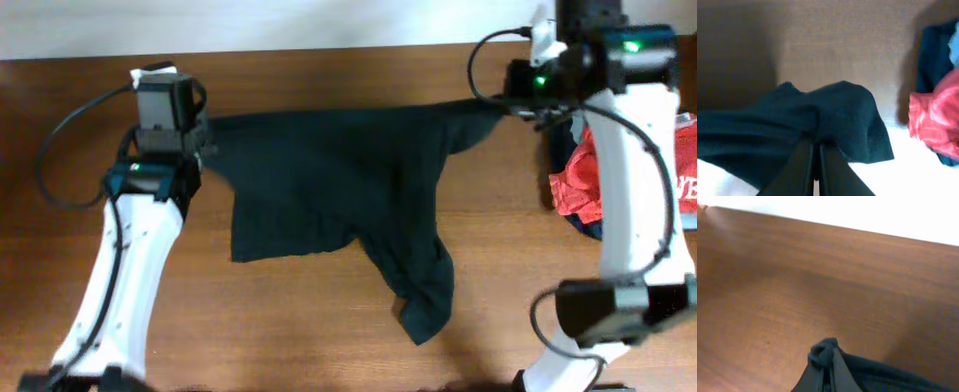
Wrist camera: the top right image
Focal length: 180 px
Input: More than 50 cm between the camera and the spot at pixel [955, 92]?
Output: No
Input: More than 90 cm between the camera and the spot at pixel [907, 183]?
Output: No
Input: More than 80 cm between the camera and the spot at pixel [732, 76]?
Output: No
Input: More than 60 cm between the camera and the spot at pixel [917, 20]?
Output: No
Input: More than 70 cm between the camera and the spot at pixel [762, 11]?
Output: No
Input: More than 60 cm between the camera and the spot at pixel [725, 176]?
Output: No
